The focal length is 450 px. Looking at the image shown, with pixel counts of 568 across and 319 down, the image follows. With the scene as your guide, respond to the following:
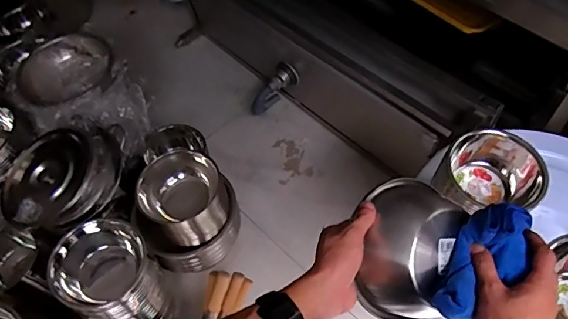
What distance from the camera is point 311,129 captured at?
6.160ft

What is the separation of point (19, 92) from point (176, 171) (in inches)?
23.03

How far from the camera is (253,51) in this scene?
76.76 inches

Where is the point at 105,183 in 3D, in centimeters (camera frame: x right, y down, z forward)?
(-50.2, 6.9, 126.1)

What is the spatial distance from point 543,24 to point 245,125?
3.653 feet

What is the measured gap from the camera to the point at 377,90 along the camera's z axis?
142.7 cm

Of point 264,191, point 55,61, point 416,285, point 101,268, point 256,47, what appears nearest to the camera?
point 416,285

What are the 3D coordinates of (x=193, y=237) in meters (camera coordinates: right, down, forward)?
(-0.282, 0.244, 1.393)

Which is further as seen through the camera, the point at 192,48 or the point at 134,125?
the point at 192,48

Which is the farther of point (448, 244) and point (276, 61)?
point (276, 61)

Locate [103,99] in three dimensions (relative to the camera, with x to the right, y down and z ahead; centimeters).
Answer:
(-57.7, -19.1, 143.2)

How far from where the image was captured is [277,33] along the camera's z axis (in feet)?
5.715

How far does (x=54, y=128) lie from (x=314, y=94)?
3.090 ft

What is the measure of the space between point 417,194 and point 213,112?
1.580 meters

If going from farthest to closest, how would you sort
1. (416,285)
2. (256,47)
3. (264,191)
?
(256,47)
(264,191)
(416,285)

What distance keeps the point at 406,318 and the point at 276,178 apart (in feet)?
3.942

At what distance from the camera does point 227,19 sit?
2087 mm

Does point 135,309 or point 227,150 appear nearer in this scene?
point 135,309

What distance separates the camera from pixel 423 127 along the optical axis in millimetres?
1348

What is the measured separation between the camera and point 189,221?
4.274 feet

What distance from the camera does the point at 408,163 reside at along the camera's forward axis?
1.397 meters

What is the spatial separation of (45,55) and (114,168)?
57.3cm

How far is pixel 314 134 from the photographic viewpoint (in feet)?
6.113
